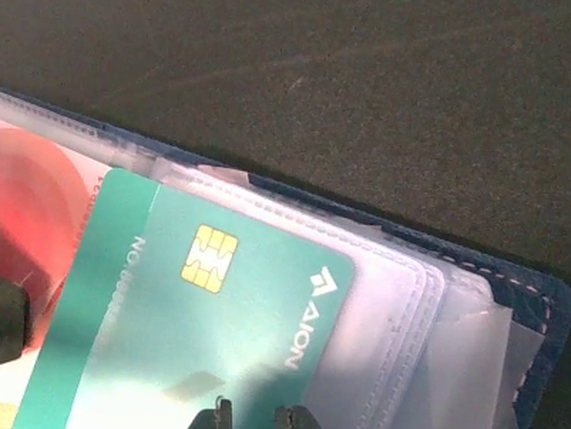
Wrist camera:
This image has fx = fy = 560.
Query: Depth to the teal card at x=201, y=328, please. Answer in cm.
Result: approximately 10.3 centimeters
Query: Find which of the surface at x=211, y=411 and the worktop at x=358, y=14 lies farther from the camera.
Result: the worktop at x=358, y=14
Query: Can you tell how far the surface at x=254, y=33 is from the camera, in cm?
Result: approximately 12.1 centimeters
Query: What depth would a depth sensor at the camera report for the open card holder at x=543, y=307, in cm?
Result: approximately 9.2 centimeters
Query: Of the surface at x=161, y=100 and the surface at x=278, y=223, which has the smaller depth?
Result: the surface at x=278, y=223
Query: Tell me if the surface at x=121, y=151 is beyond 20 centimeters from the camera. (Y/N)
Result: N
